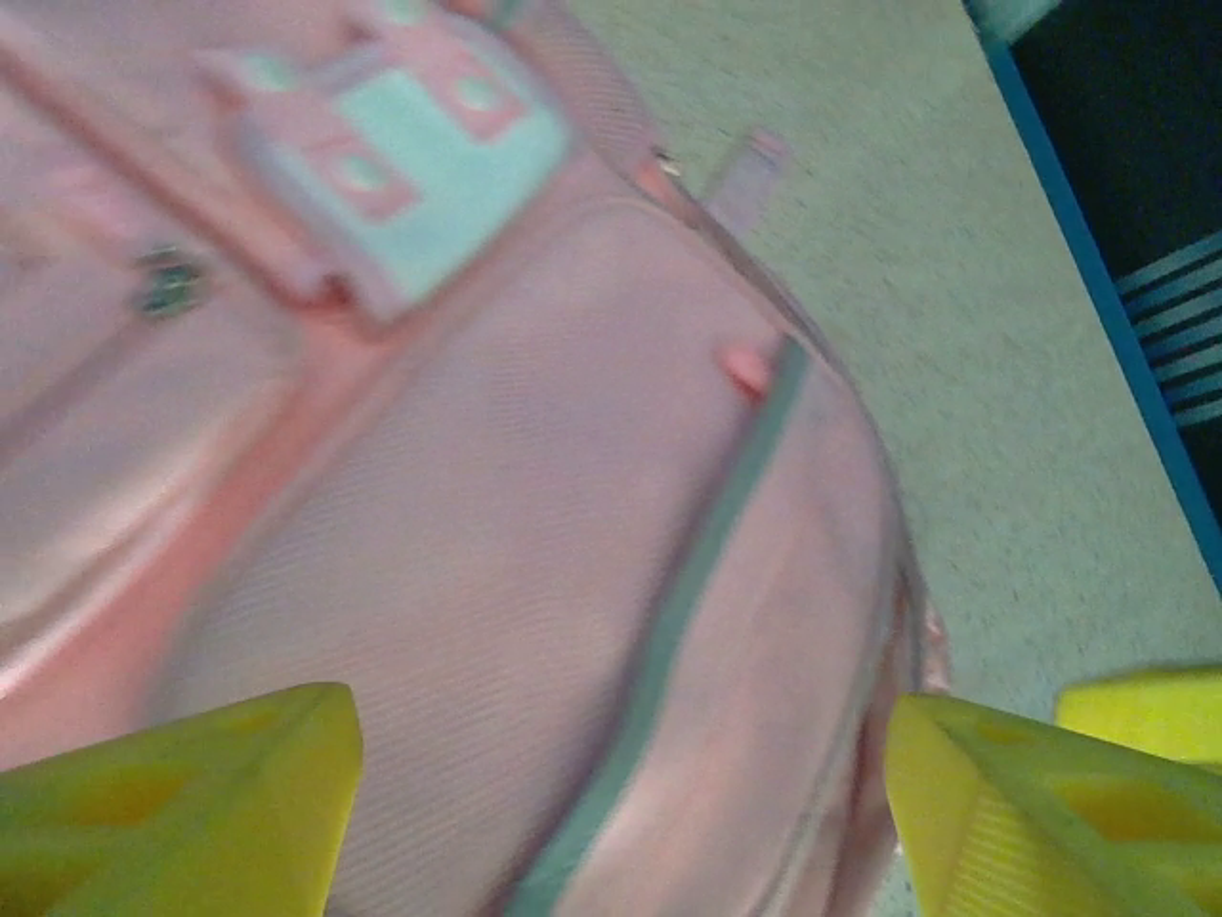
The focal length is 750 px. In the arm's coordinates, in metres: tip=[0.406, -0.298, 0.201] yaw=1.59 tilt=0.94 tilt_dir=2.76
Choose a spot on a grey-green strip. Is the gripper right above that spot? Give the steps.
Grey-green strip: pixel (541, 889)
Going straight down, the gripper lands at: (455, 734)
Gap right in the image ≈ 0.019 m
Gap up in the image ≈ -0.029 m
Image right, in the arm's axes = (cos(yaw), sin(yaw)) = (cos(1.59), sin(1.59)) = (-0.019, 1.000)
Image up, in the arm's axes = (-sin(yaw), cos(yaw)) = (-1.000, -0.019)
Move = gap right × image right + gap up × image up = 0.019 × (-0.019, 1.000) + (-0.029) × (-1.000, -0.019) = (0.029, 0.020) m
Goal = tip + move = (0.406, -0.298) + (0.029, 0.020) = (0.435, -0.278) m
Distance to move = √(0.029² + 0.020²) = 0.035 m
Lined up (within 0.02 m)? 0.035 ≥ 0.02, so no
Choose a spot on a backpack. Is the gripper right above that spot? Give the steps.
Backpack: pixel (405, 400)
Going straight down, the gripper lands at: (455, 734)
Gap right in the image ≈ -0.018 m
Gap up in the image ≈ 0.076 m
Image right, in the arm's axes = (cos(yaw), sin(yaw)) = (cos(1.59), sin(1.59)) = (-0.019, 1.000)
Image up, in the arm's axes = (-sin(yaw), cos(yaw)) = (-1.000, -0.019)
Move = gap right × image right + gap up × image up = -0.018 × (-0.019, 1.000) + 0.076 × (-1.000, -0.019) = (-0.076, -0.019) m
Goal = tip + move = (0.406, -0.298) + (-0.076, -0.019) = (0.330, -0.317) m
Distance to move = √((-0.076)² + (-0.019)²) = 0.078 m
Lined up (within 0.02 m)? 0.078 ≥ 0.02, so no
